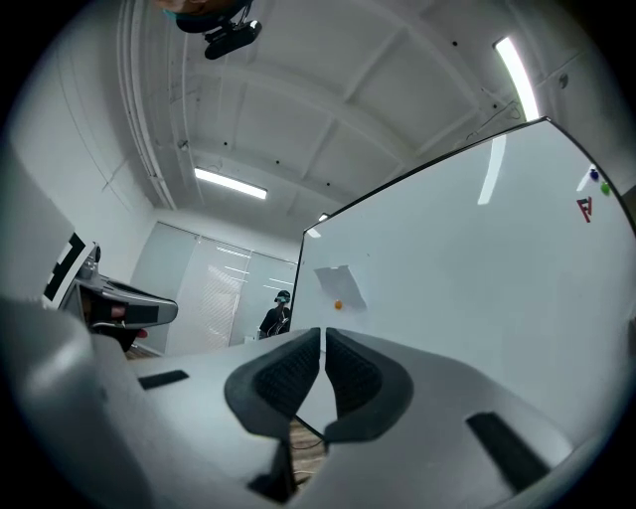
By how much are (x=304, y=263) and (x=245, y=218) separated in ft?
10.23

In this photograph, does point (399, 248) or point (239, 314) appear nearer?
point (399, 248)

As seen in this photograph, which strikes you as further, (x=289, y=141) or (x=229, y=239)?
(x=229, y=239)

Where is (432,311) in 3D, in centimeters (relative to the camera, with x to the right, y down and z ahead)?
(25.7, 13.1, 28.2)

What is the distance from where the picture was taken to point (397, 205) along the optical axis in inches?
18.43

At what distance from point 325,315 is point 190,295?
3156 millimetres

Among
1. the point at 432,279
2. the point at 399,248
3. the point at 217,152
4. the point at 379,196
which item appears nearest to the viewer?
the point at 432,279

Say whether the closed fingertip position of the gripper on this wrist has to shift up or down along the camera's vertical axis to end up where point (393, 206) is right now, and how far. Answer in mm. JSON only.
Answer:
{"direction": "up", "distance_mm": 221}

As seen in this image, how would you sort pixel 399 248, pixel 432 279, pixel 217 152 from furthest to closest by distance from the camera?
pixel 217 152 > pixel 399 248 > pixel 432 279

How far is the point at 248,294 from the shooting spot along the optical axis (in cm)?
290.5

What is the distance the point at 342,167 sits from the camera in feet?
8.85

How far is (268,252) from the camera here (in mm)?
3361

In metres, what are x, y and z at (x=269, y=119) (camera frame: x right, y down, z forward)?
(-0.815, -2.201, 1.902)

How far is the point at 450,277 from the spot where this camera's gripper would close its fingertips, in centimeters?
35.0

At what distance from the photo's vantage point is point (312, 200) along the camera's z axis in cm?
333.3

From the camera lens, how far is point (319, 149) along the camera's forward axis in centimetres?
239.7

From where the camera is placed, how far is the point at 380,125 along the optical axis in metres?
1.89

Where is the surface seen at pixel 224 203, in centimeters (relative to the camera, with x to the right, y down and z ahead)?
(-224.0, -119.4, 307.8)

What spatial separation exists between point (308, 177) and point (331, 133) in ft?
3.46

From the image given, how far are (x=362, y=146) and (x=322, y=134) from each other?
0.72 metres

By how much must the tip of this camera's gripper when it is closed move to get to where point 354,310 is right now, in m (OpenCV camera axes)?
(0.116, 0.125, 0.344)

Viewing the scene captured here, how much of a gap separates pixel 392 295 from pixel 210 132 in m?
3.65

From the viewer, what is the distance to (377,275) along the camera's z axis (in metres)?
0.44

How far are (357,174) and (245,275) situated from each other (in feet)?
10.24

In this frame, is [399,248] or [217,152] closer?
[399,248]

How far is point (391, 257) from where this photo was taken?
42.2 cm

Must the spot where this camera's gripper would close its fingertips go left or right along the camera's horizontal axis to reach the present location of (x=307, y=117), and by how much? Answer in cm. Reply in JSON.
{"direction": "left", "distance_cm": 18.3}
